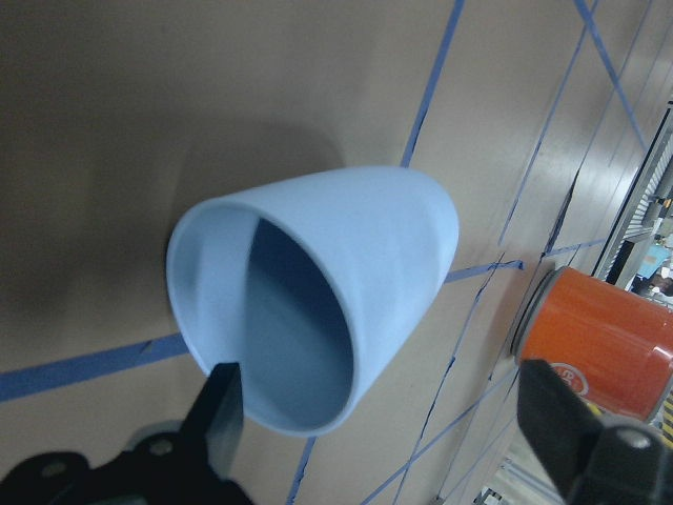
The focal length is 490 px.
Query: Quick one: the spot at pixel (378, 234) nearer the lens than the spot at pixel (127, 114)?
Result: Nope.
Query: Is the spot at pixel (235, 433) less than 70 millimeters from the camera?
Result: Nope.
Query: Given the spot at pixel (296, 400) and the spot at pixel (310, 479), return the one closer to the camera.
Result: spot at pixel (296, 400)
Query: Distance of the spot at pixel (239, 424) from the lens? (in mm) Leave out the unit.
Result: 131
